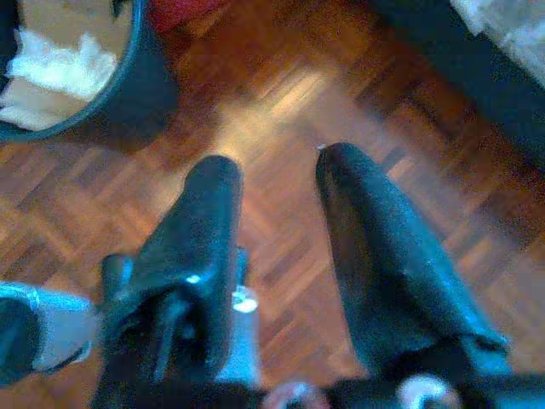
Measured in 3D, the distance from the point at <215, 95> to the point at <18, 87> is 312 mm.
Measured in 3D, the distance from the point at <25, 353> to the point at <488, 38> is 734 mm.
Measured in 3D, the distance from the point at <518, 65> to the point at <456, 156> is 197 mm.
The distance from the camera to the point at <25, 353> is 331 mm.
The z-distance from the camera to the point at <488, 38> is 530 mm.
